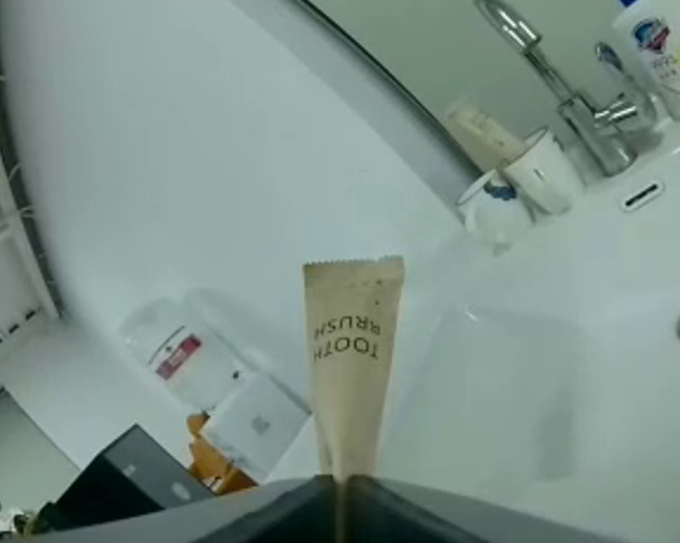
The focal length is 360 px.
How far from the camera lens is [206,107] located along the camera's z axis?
725mm

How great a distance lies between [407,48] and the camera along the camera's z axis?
1.964 feet

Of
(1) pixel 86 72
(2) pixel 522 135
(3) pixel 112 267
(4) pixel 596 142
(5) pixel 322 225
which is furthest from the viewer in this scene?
(3) pixel 112 267

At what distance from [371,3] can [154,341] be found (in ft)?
3.959

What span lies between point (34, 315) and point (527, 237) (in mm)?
4614

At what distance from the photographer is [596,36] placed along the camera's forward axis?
42.6 centimetres

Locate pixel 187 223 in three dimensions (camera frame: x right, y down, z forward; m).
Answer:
(-0.456, -0.149, 1.029)

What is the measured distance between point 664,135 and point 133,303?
2.174 meters

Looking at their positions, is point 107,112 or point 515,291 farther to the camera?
point 107,112

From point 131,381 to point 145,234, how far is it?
291.7 centimetres

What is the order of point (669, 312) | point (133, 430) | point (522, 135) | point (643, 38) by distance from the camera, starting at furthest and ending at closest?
point (133, 430), point (522, 135), point (669, 312), point (643, 38)

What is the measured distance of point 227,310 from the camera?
1212 mm

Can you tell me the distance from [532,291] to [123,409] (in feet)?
13.157

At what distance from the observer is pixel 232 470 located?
1358 millimetres

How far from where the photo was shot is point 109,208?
1.287 m

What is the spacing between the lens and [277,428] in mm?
1203

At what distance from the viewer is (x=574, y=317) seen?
41.1cm

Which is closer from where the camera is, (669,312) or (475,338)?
(669,312)

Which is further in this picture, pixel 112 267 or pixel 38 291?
pixel 38 291

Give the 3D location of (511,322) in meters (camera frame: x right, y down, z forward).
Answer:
(0.242, 0.070, 0.469)

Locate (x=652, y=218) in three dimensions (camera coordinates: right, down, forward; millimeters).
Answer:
(344, -65, 317)

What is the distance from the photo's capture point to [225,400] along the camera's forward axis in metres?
1.191

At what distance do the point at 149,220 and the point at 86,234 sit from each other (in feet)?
2.682
